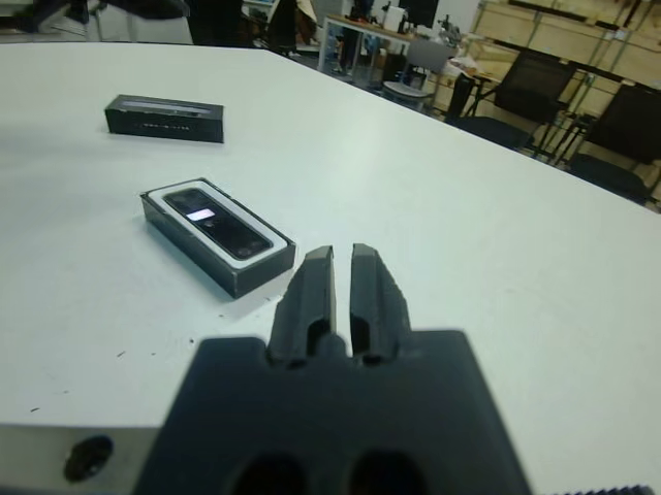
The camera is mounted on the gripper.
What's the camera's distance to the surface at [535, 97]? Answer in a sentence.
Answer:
In camera coordinates, the surface at [535, 97] has a depth of 2.08 metres.
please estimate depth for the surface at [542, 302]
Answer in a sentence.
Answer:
Seen from the camera, the surface at [542, 302] lies at a depth of 0.24 metres.
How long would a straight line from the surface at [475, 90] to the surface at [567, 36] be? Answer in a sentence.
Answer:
A string stretched from the surface at [475, 90] to the surface at [567, 36] would measure 0.71 metres.
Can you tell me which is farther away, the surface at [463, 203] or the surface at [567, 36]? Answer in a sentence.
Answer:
Looking at the surface at [463, 203] and the surface at [567, 36], the one further back is the surface at [567, 36].
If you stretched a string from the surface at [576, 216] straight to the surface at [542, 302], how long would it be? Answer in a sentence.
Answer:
The 3D distance between the surface at [576, 216] and the surface at [542, 302] comes to 0.22 metres.
